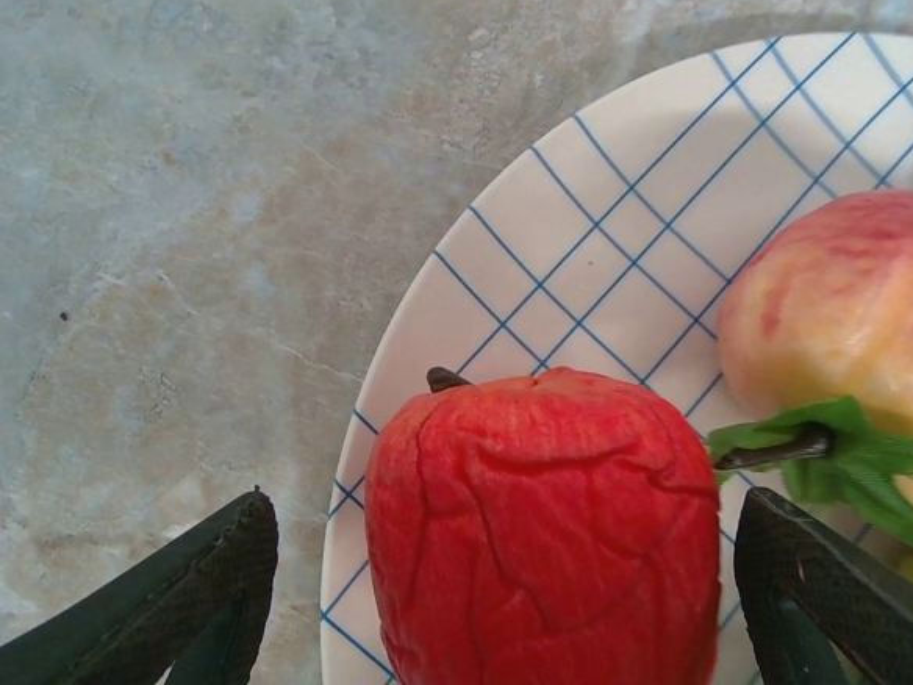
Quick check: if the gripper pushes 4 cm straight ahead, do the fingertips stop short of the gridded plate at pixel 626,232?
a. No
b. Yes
b. Yes
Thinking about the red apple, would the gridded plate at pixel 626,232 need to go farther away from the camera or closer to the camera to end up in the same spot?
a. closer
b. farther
a. closer
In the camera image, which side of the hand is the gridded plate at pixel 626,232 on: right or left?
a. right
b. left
a. right
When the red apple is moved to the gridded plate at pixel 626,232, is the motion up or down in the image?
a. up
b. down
a. up
